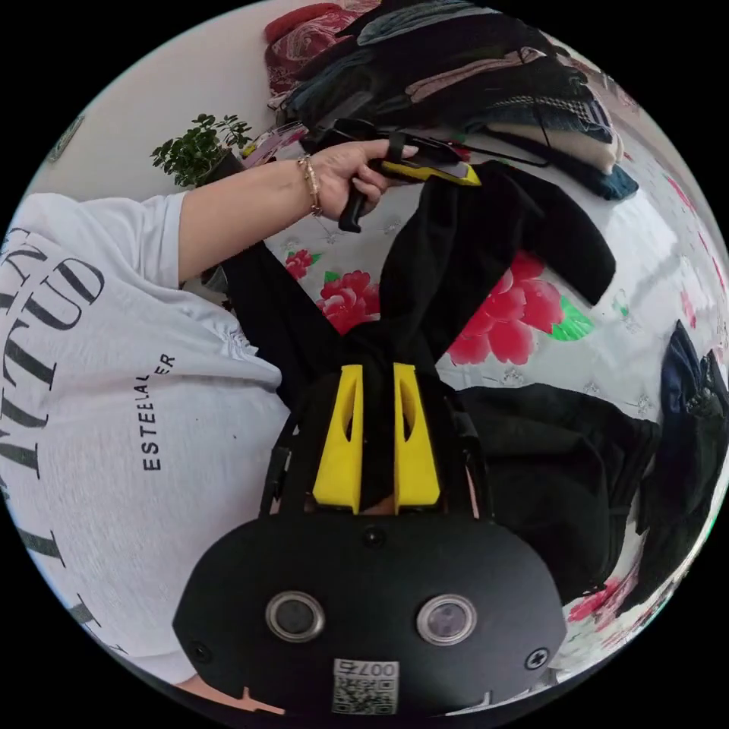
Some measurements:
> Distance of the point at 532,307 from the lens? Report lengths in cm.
22.4cm
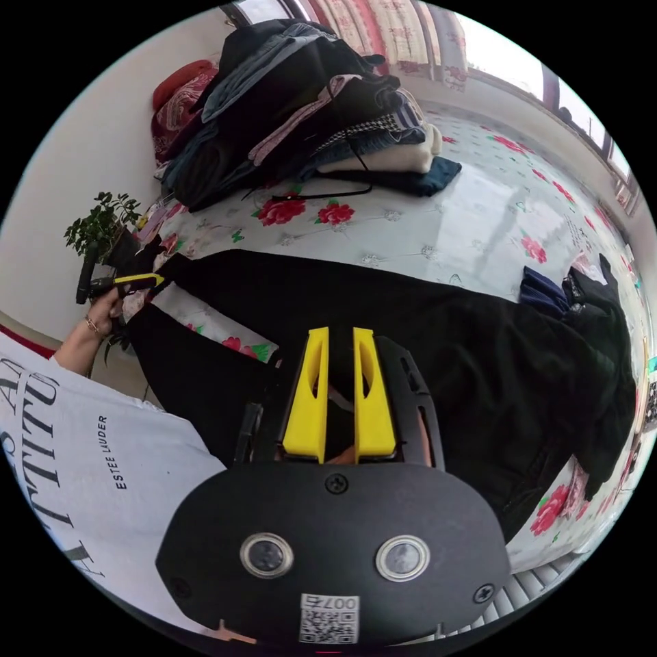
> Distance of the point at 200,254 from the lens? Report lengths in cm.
47.4cm
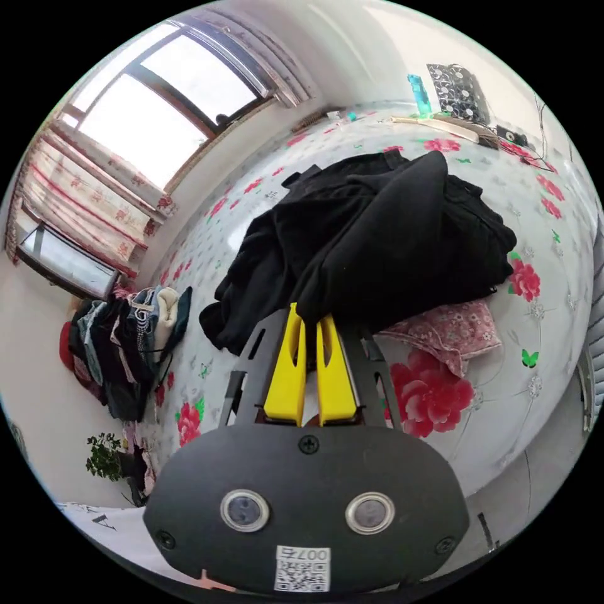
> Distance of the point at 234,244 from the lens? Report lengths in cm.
68.2cm
